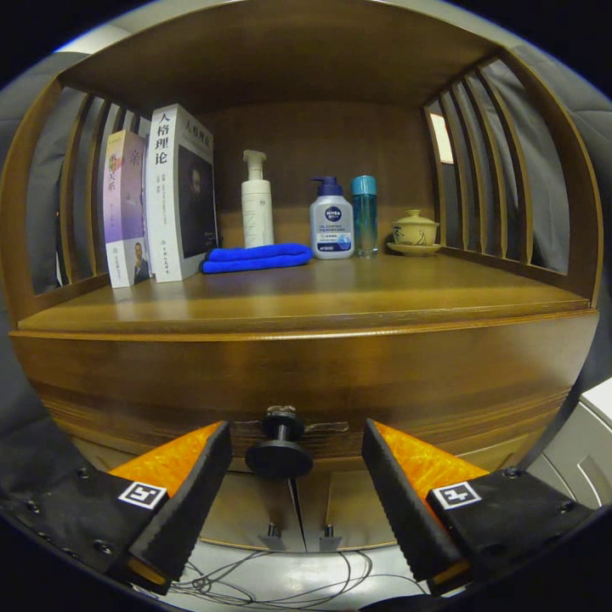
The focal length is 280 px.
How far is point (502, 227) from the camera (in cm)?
26.7
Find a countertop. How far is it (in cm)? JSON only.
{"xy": [304, 297], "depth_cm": 19.5}
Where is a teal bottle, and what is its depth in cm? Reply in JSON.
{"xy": [363, 212], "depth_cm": 37.0}
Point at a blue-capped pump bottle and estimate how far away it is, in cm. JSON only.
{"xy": [331, 222], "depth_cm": 36.4}
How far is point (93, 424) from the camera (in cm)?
18.1
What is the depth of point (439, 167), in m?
0.39
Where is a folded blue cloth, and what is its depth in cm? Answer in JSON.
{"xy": [255, 257], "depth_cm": 33.6}
